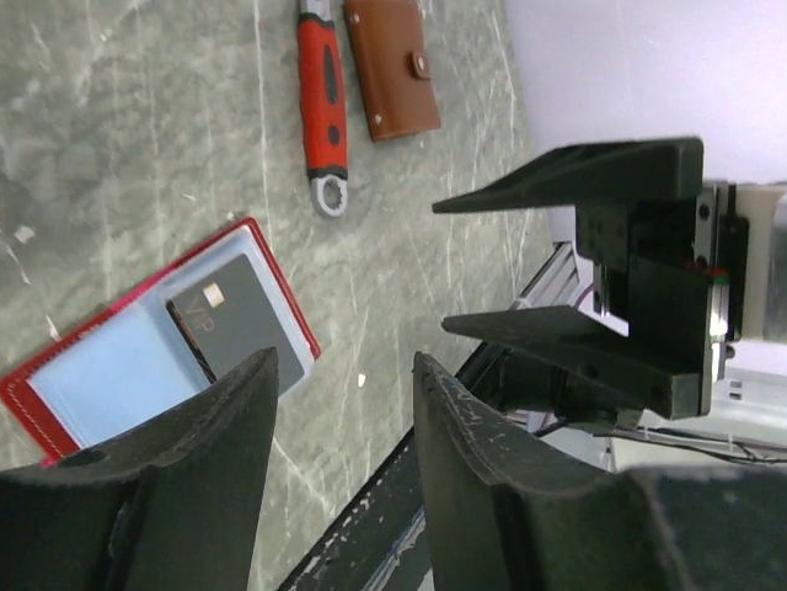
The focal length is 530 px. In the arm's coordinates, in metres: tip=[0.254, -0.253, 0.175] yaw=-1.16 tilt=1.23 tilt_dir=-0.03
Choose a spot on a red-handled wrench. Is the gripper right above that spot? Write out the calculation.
Red-handled wrench: at (322, 92)
Going straight down, the gripper lands at: (103, 359)
Gap right in the picture ~ 0.125 m
Gap up in the picture ~ 0.179 m
Picture right, in the arm's axes = (cos(yaw), sin(yaw)) = (cos(-1.16), sin(-1.16)) = (0.399, -0.917)
Picture up, in the arm's axes = (-sin(yaw), cos(yaw)) = (0.917, 0.399)
Move = gap right * picture right + gap up * picture up = 0.125 * (0.399, -0.917) + 0.179 * (0.917, 0.399) = (0.214, -0.043) m
Goal = tip + move = (0.254, -0.253) + (0.214, -0.043) = (0.468, -0.296) m
Length of the move = sqrt(0.214**2 + (-0.043)**2) = 0.218 m
Lined up (within 0.02 m)? 0.218 >= 0.02, so no
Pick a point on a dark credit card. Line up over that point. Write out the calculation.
Dark credit card: at (220, 310)
Going straight down, the gripper lands at: (103, 359)
Gap right in the picture ~ 0.056 m
Gap up in the picture ~ 0.027 m
Picture right, in the arm's axes = (cos(yaw), sin(yaw)) = (cos(-1.16), sin(-1.16)) = (0.399, -0.917)
Picture up, in the arm's axes = (-sin(yaw), cos(yaw)) = (0.917, 0.399)
Move = gap right * picture right + gap up * picture up = 0.056 * (0.399, -0.917) + 0.027 * (0.917, 0.399) = (0.047, -0.041) m
Goal = tip + move = (0.254, -0.253) + (0.047, -0.041) = (0.301, -0.294) m
Length of the move = sqrt(0.047**2 + (-0.041)**2) = 0.062 m
Lined up already (within 0.02 m)? 0.062 >= 0.02, so no
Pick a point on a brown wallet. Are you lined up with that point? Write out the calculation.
Brown wallet: at (380, 76)
Going straight down, the gripper lands at: (103, 359)
Gap right in the picture ~ 0.184 m
Gap up in the picture ~ 0.218 m
Picture right, in the arm's axes = (cos(yaw), sin(yaw)) = (cos(-1.16), sin(-1.16)) = (0.399, -0.917)
Picture up, in the arm's axes = (-sin(yaw), cos(yaw)) = (0.917, 0.399)
Move = gap right * picture right + gap up * picture up = 0.184 * (0.399, -0.917) + 0.218 * (0.917, 0.399) = (0.273, -0.082) m
Goal = tip + move = (0.254, -0.253) + (0.273, -0.082) = (0.527, -0.335) m
Length of the move = sqrt(0.273**2 + (-0.082)**2) = 0.285 m
Lined up (within 0.02 m)? 0.285 >= 0.02, so no
